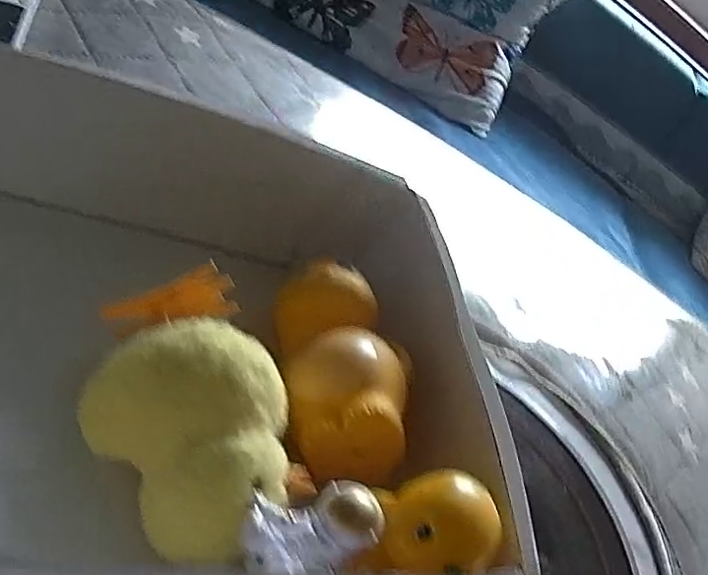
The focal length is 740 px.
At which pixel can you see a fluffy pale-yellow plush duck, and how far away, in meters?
(192, 438), 0.207 meters

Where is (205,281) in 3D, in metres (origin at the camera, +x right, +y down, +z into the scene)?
(-0.049, -0.003, 0.237)

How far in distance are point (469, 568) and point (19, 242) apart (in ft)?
0.685

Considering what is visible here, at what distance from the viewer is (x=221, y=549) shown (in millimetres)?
198

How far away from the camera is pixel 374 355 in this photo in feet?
0.849

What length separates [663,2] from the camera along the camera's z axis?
1980mm

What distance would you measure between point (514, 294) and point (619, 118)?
1.540m

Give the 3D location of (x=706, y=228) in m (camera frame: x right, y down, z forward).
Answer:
(0.971, -0.194, 1.879)

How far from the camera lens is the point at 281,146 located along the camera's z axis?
0.297 metres

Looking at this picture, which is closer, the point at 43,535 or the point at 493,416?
the point at 43,535

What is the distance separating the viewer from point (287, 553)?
0.618 feet

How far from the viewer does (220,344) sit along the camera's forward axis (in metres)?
0.217

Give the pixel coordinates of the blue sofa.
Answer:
[645, 74]

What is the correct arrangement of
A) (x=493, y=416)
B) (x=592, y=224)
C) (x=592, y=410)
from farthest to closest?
(x=592, y=224)
(x=592, y=410)
(x=493, y=416)

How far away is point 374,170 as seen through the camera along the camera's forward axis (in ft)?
1.034

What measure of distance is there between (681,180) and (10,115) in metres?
1.926

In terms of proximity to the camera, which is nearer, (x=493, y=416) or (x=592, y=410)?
(x=493, y=416)

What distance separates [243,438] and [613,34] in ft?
5.885

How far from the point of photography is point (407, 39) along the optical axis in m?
1.462
